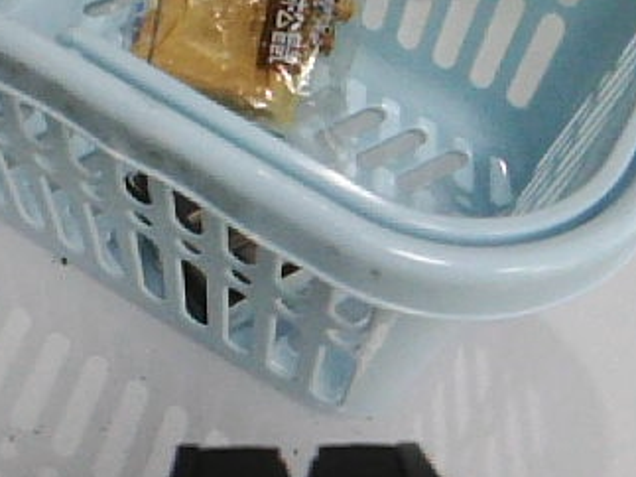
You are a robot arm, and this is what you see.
For my depth test, please say which of pixel <211, 280> and pixel <113, 430> is the farther object. Answer in JSON. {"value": "pixel <113, 430>"}
Find the distance between pixel <333, 387> and the camera. (in inches) Answer in JSON. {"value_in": 14.4}
i need the depth for pixel <28, 20>
(in inches) Answer in JSON. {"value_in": 18.2}
